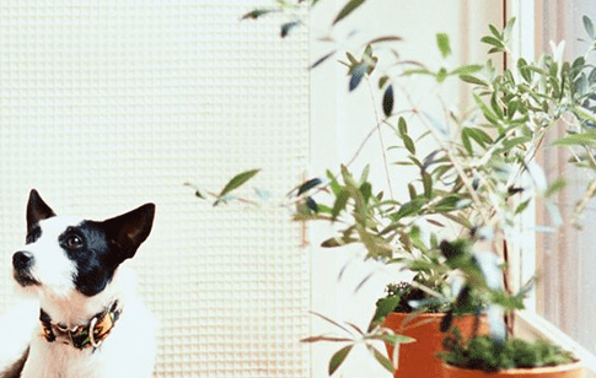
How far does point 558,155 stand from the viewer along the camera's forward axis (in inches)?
111

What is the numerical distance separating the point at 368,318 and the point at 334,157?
16.2 inches

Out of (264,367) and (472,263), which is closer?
(472,263)

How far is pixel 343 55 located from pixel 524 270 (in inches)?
26.6

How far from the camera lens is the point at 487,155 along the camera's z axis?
2.45m

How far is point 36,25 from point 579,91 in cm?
130

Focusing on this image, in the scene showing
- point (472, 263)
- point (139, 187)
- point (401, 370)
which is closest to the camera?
point (472, 263)

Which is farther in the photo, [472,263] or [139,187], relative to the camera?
[139,187]

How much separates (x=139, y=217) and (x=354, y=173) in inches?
30.7

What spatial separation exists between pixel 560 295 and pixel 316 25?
0.90 m

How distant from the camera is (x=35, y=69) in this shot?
3095mm

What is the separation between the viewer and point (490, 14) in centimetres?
320

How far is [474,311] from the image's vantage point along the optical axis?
2.27 meters

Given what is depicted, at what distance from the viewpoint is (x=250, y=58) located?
3.14 m

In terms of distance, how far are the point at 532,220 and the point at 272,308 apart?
2.25ft

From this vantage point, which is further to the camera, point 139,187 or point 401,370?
point 139,187

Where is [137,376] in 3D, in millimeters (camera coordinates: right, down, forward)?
(-343, 399, 2707)

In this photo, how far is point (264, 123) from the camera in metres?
3.15

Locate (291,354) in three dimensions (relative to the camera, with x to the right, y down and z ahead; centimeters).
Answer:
(-2, 41, 319)

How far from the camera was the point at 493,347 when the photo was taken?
7.00 ft

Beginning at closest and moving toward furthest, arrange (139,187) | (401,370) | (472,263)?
(472,263) < (401,370) < (139,187)

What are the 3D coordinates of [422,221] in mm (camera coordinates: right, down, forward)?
(271, 71, 2819)

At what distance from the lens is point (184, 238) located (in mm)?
3143
